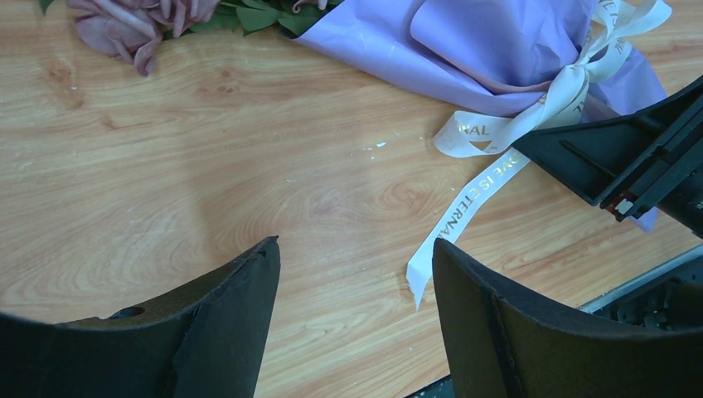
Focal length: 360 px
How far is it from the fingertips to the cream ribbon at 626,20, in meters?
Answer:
roughly 0.318 meters
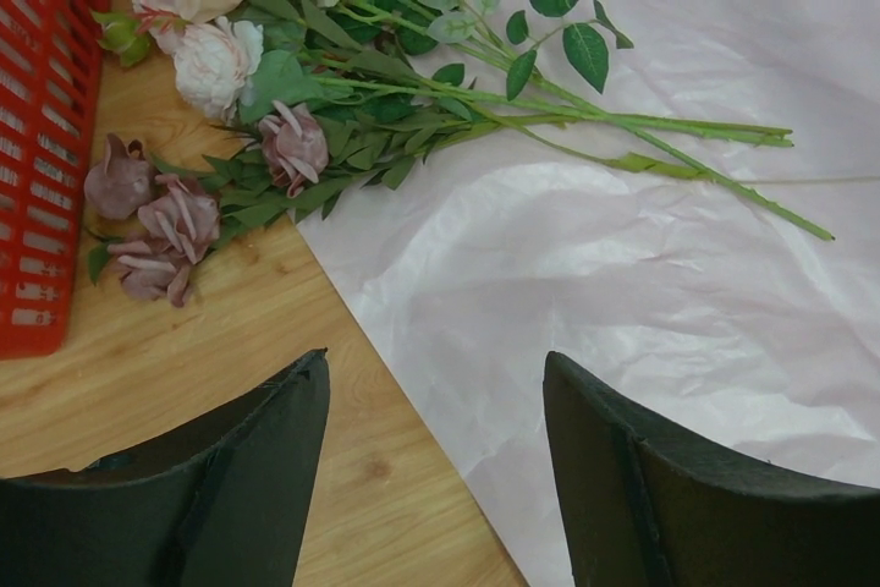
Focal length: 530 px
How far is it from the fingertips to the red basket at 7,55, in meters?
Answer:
roughly 0.288 meters
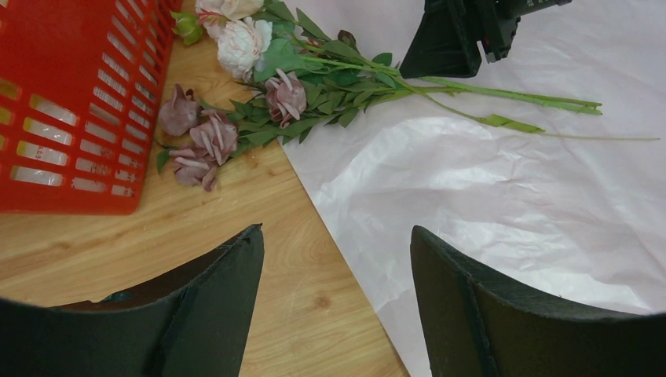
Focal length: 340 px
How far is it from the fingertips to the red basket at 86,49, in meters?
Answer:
roughly 0.238 meters
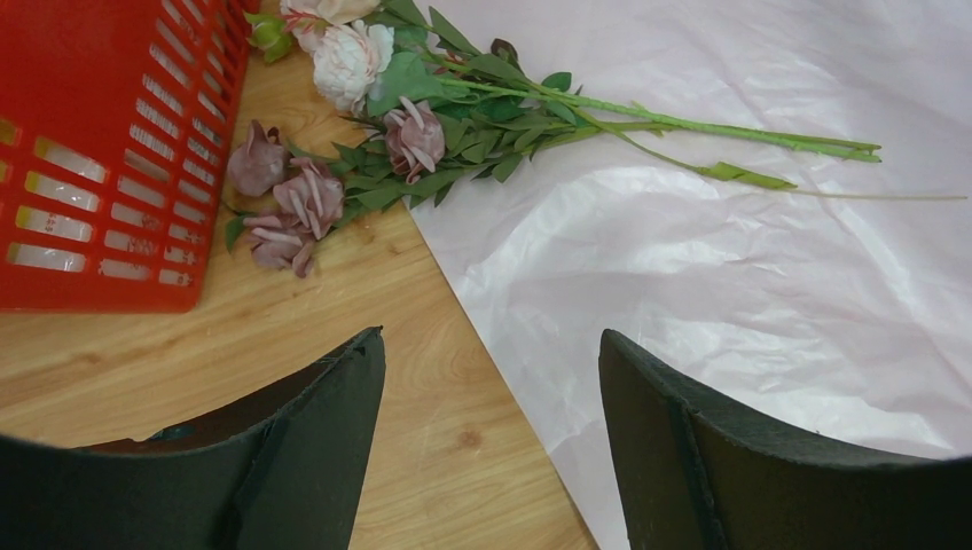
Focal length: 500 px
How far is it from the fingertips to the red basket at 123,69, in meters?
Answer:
roughly 0.242 meters
